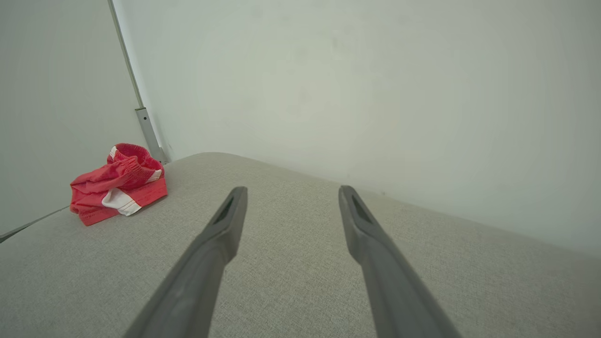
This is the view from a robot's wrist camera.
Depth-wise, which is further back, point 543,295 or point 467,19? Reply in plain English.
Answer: Checking point 543,295 against point 467,19, the farther from the camera turns out to be point 467,19.
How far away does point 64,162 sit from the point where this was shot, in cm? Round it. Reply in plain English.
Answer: The depth of point 64,162 is 78 cm.
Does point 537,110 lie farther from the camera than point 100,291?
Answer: yes
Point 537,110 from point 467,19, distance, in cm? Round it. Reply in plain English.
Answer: Measured in 3D, the distance from point 537,110 to point 467,19 is 18 cm.
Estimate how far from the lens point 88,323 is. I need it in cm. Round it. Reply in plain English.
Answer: Point 88,323 sits 21 cm from the camera.
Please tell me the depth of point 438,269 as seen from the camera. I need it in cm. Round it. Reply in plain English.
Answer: The range from the camera to point 438,269 is 24 cm.
